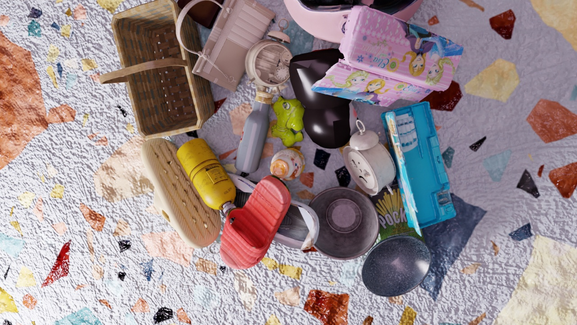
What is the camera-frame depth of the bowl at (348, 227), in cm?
82.5
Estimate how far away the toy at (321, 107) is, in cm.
76.8
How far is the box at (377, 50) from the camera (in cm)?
66.4
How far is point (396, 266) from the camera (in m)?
0.76
